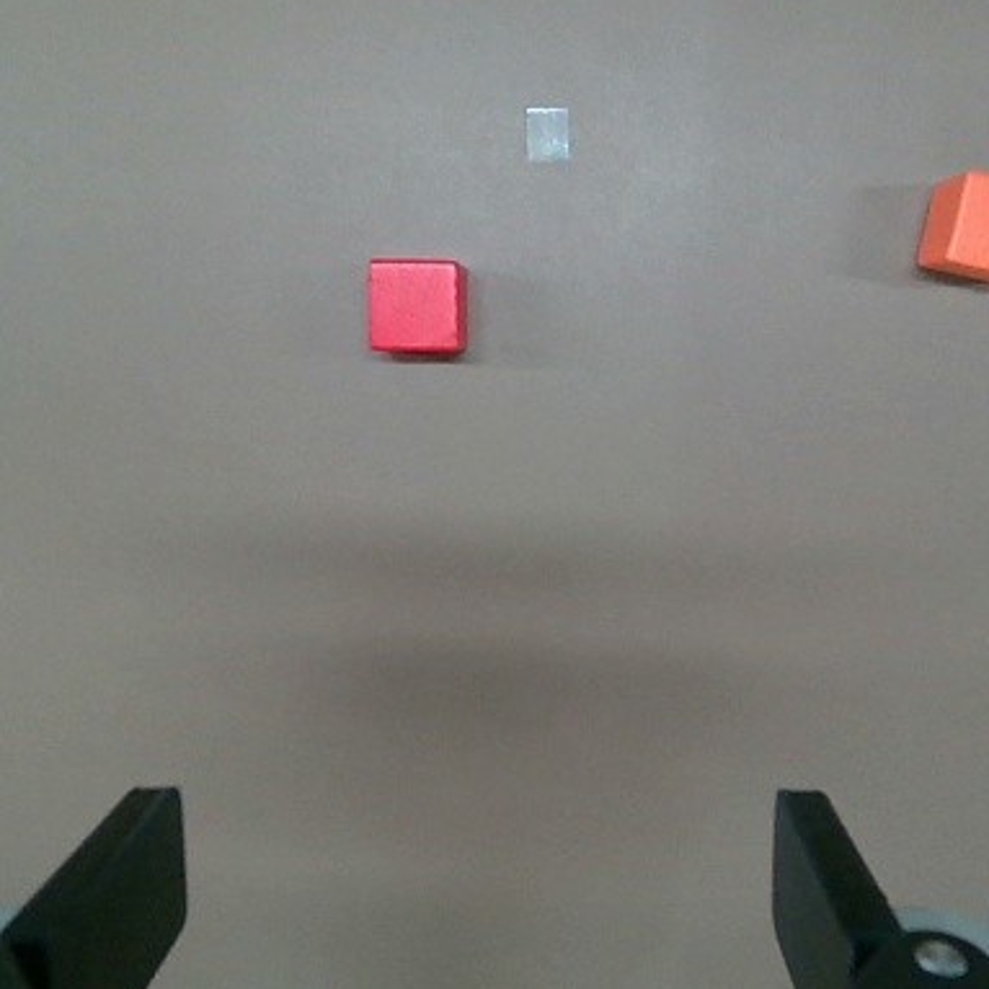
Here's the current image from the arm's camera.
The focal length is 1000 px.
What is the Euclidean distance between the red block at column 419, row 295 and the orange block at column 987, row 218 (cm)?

30.2 cm

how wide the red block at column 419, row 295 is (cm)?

5.3 cm

